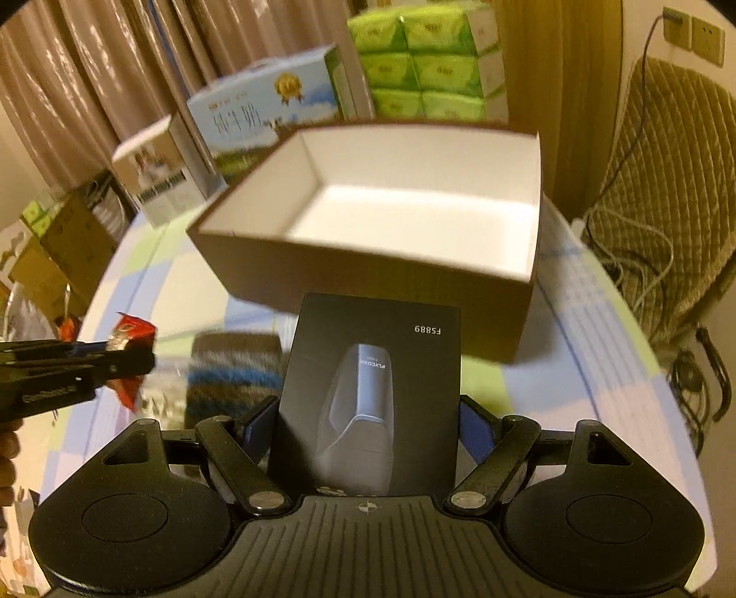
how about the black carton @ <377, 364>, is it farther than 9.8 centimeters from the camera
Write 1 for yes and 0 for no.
1
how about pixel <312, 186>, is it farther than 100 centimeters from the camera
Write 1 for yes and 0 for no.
0
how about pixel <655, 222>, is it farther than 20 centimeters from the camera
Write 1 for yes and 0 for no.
1
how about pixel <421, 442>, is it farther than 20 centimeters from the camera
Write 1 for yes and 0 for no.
0
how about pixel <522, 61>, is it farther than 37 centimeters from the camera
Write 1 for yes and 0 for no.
1
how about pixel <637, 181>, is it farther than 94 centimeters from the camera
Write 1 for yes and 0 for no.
0
